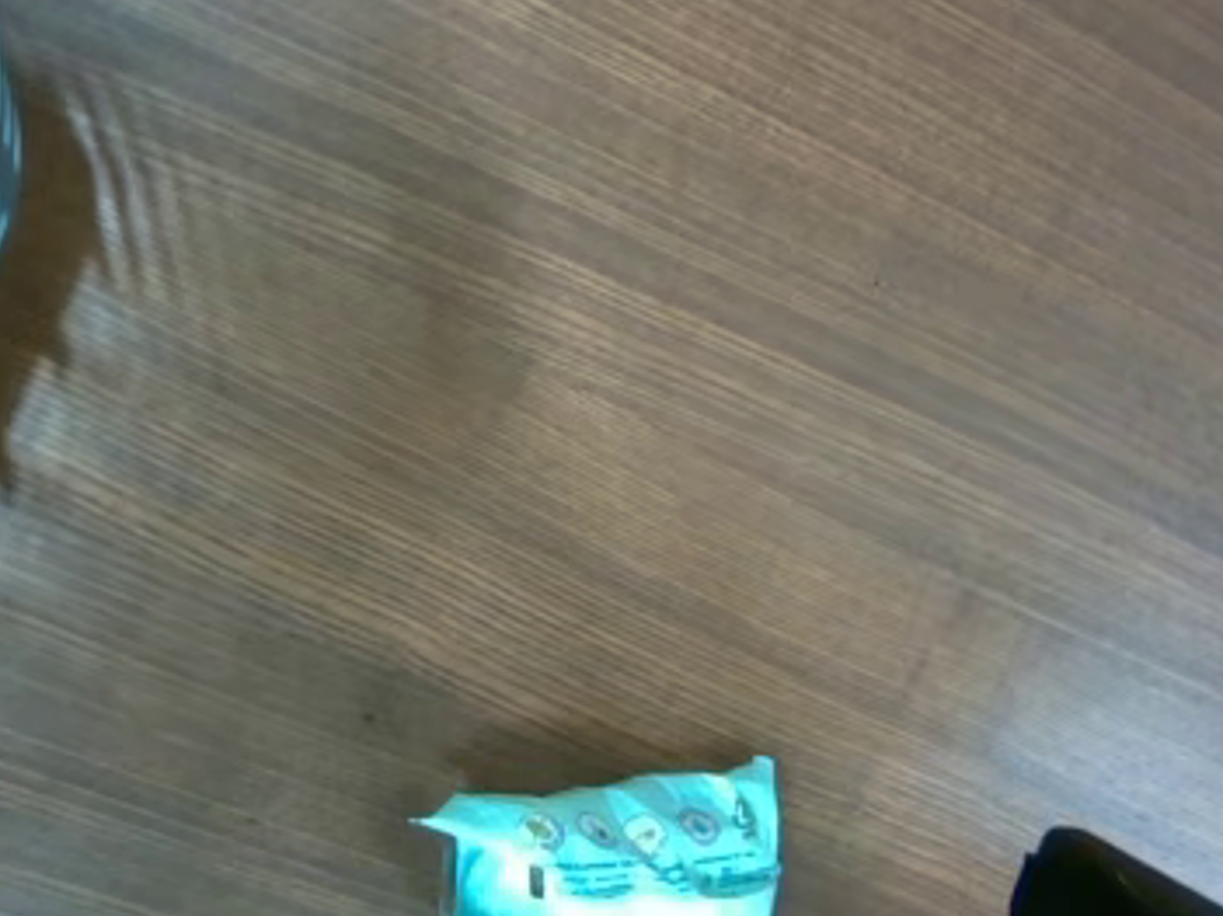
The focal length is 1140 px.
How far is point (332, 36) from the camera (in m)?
0.33
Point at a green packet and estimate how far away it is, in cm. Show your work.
Pixel: (608, 903)
Opposite edges: (447, 888), (775, 888)
Apparent span = 775 - 447 = 328 px
True span ~ 9.7 cm
Distance = focal length * true span / apparent span = 1140 * 9.7 / 328 = 33.7 cm
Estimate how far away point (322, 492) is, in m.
0.34
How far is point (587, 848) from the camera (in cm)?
32.1
